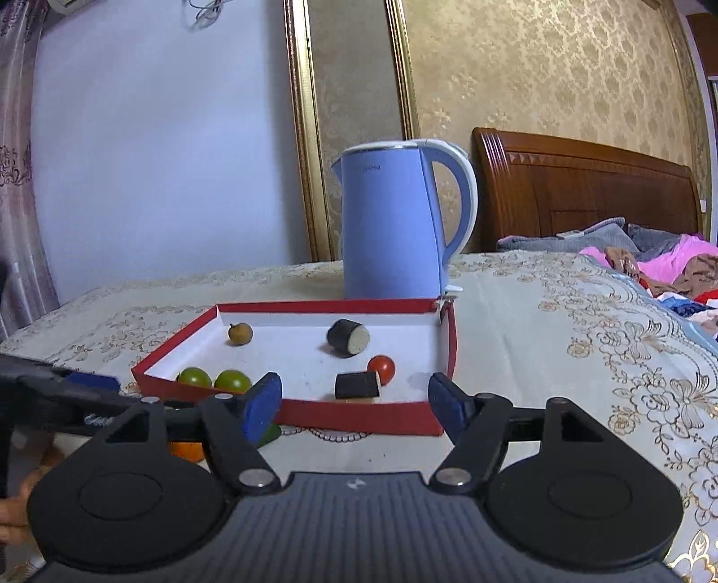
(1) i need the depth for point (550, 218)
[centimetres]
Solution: 111.1 centimeters
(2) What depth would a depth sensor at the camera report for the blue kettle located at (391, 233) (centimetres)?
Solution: 43.2 centimeters
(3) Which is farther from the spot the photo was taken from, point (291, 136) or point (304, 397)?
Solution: point (291, 136)
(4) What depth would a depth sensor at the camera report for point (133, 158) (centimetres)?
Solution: 99.9 centimeters
